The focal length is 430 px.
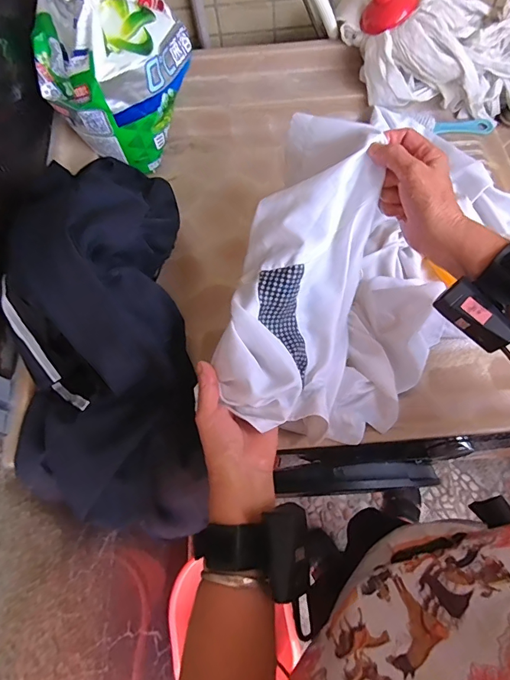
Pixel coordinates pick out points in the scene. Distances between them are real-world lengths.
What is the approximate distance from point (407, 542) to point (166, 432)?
273 mm

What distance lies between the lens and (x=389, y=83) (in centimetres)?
60.3

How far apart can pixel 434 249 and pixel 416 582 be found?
28.2 cm

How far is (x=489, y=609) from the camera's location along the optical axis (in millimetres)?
248

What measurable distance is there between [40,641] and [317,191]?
1.999ft

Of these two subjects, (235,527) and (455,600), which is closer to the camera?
(455,600)

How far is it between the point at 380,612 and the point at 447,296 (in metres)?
0.254

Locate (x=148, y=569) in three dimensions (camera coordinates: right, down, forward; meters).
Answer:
(-0.248, 0.537, 1.026)

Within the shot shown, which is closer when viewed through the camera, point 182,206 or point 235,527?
point 235,527

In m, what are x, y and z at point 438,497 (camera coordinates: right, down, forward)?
(0.559, 0.475, 1.272)

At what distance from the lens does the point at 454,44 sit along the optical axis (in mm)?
558

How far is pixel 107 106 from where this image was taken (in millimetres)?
559

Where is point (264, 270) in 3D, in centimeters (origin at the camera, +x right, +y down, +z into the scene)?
(1.0, -6.9, 41.9)

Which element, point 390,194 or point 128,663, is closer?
point 390,194

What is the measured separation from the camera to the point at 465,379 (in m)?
0.492

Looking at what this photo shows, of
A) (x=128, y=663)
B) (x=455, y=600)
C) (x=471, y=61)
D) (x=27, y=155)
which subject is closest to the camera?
(x=455, y=600)

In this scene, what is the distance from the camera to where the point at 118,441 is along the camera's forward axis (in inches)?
17.88

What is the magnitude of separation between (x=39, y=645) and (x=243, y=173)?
679mm

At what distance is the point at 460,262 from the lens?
1.249 feet

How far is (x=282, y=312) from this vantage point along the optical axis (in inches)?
16.94

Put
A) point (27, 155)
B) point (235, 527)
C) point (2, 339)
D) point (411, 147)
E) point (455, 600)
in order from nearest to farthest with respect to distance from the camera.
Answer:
point (455, 600) → point (235, 527) → point (411, 147) → point (2, 339) → point (27, 155)

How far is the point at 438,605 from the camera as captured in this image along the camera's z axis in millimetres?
284

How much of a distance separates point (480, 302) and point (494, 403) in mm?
172
